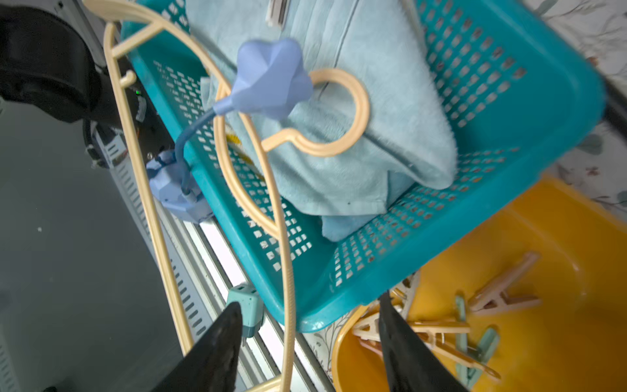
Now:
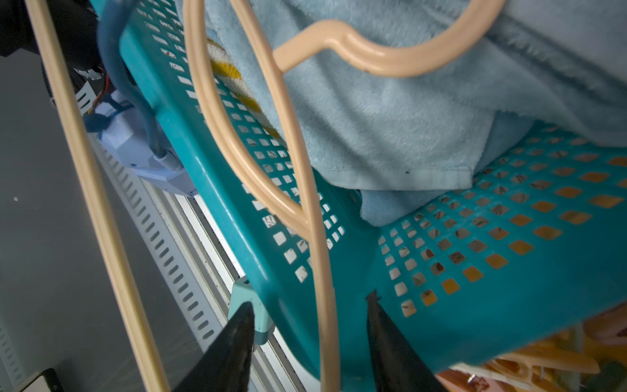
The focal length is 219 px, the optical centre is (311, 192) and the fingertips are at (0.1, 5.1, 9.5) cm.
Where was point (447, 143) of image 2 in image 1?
[366, 186]
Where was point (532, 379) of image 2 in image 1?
[436, 344]
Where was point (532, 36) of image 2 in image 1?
[384, 138]
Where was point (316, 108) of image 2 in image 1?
[289, 164]
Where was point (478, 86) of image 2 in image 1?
[369, 158]
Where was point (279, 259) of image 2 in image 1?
[263, 257]
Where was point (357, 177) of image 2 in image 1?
[317, 207]
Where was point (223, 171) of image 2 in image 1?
[231, 203]
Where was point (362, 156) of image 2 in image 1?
[320, 193]
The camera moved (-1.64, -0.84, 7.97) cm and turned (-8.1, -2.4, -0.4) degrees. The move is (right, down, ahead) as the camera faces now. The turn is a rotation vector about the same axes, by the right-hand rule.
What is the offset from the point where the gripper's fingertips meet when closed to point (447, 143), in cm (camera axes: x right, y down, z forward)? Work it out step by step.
In image 1: (366, 186)
Lens distortion: small
Corrected for the turn = (366, 186) rotated by (8.1, 2.4, 0.4) degrees = (377, 155)
Parallax in x = 377 − 447 = -70 px
Pixels from centre = 377 − 311 = 66 px
Depth = (focal length × move right − pixels from centre × move ahead) / parallax = (219 × (-1.64) − 66 × 7.97) / (-70) = (-359.16 − 526.02) / (-70) = -885.18 / (-70) = 12.6 cm
Right of the camera ≈ 7.8 cm
Down from the camera ≈ -2.6 cm
From the fingertips = (right, down, depth) − fingertips = (7.8, -2.6, 12.6) − (0.1, 5.1, 9.5) = (7.7, -7.7, 3.1) cm
Between the fingers? no
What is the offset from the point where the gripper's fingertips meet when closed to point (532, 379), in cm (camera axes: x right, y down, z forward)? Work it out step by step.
In image 1: (436, 344)
Lens distortion: small
Corrected for the turn = (436, 344) rotated by (8.1, 2.4, 0.4) degrees = (437, 306)
Parallax in x = 437 − 532 = -95 px
Pixels from centre = 437 − 311 = 126 px
Depth = (focal length × move right − pixels from centre × move ahead) / parallax = (219 × (-1.64) − 126 × 7.97) / (-95) = (-359.16 − 1004.22) / (-95) = -1363.38 / (-95) = 14.4 cm
Right of the camera ≈ 14.5 cm
Down from the camera ≈ 11.6 cm
From the fingertips = (right, down, depth) − fingertips = (14.5, 11.6, 14.4) − (0.1, 5.1, 9.5) = (14.4, 6.5, 4.9) cm
Between the fingers? no
